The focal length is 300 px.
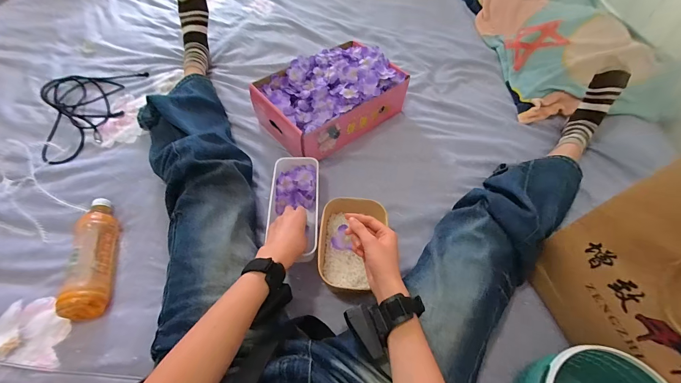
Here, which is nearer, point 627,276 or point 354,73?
point 627,276

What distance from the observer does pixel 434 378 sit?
34.6 cm

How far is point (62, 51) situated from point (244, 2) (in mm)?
556

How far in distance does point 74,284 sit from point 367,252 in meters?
0.47

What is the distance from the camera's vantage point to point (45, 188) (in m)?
0.62

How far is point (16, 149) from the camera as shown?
2.111 feet

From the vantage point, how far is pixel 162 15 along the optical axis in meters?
0.98

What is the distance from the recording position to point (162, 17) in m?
0.97

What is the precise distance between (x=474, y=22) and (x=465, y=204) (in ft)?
2.57

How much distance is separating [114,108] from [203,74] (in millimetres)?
231

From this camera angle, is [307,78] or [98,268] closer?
[98,268]

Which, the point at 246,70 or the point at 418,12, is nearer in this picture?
the point at 246,70

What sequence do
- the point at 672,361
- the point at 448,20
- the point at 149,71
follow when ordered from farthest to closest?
the point at 448,20, the point at 149,71, the point at 672,361

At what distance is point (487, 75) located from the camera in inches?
35.11

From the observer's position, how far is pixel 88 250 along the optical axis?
52.4 centimetres

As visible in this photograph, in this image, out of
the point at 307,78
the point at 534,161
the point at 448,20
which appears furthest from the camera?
the point at 448,20

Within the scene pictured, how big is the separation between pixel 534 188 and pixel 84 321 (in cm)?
83.8

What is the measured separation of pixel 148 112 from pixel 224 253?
0.44m

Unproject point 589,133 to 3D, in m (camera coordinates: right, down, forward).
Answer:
(0.580, -0.135, 0.708)

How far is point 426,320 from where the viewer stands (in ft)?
1.42

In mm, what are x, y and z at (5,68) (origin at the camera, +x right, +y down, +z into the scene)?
(-931, -342, 845)

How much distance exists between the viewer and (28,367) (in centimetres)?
45.9

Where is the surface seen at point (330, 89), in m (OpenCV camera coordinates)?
(-0.022, -0.230, 0.687)
